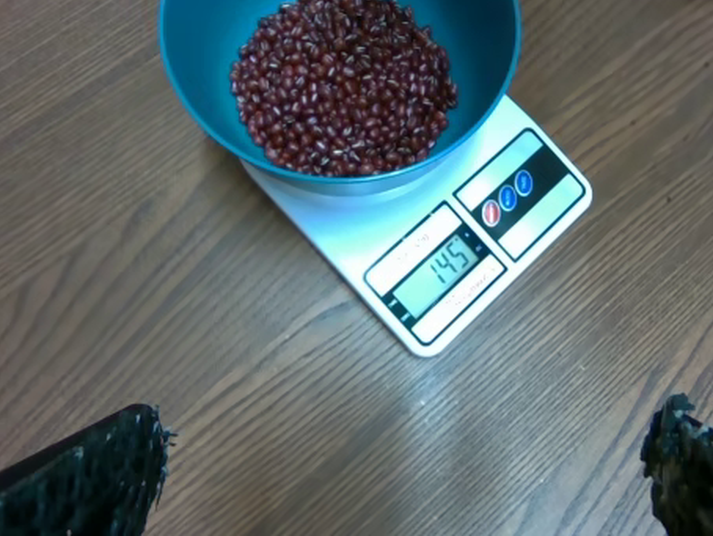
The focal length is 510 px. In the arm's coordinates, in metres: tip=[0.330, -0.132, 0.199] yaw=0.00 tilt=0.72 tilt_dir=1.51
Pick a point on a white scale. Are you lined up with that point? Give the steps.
White scale: pixel (431, 244)
Spot straight below the gripper: (391, 407)
Error right in the picture: about 0.020 m
Error up in the picture: about 0.092 m
Picture right, in the arm's axes = (cos(yaw), sin(yaw)) = (cos(0.00), sin(0.00)) = (1.000, 0.000)
Picture up, in the arm's axes = (-sin(yaw), cos(yaw)) = (0.000, 1.000)
Move = error right * picture right + error up * picture up = 0.020 * (1.000, 0.000) + 0.092 * (0.000, 1.000) = (0.020, 0.092) m
Target = tip + move = (0.330, -0.132) + (0.020, 0.092) = (0.350, -0.040) m
Length of the move = sqrt(0.020^2 + 0.092^2) = 0.094 m
Lined up (within 0.02 m)? 0.094 >= 0.02, so no
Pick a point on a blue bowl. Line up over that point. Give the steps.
Blue bowl: pixel (217, 0)
Spot straight below the gripper: (391, 407)
Error right in the picture: about -0.098 m
Error up in the picture: about 0.205 m
Picture right, in the arm's axes = (cos(yaw), sin(yaw)) = (cos(0.00), sin(0.00)) = (1.000, 0.000)
Picture up, in the arm's axes = (-sin(yaw), cos(yaw)) = (0.000, 1.000)
Move = error right * picture right + error up * picture up = -0.098 * (1.000, 0.000) + 0.205 * (0.000, 1.000) = (-0.098, 0.205) m
Target = tip + move = (0.330, -0.132) + (-0.098, 0.205) = (0.232, 0.073) m
Length of the move = sqrt((-0.098)^2 + 0.205^2) = 0.227 m
Lined up before moving (within 0.02 m)? 0.227 >= 0.02, so no
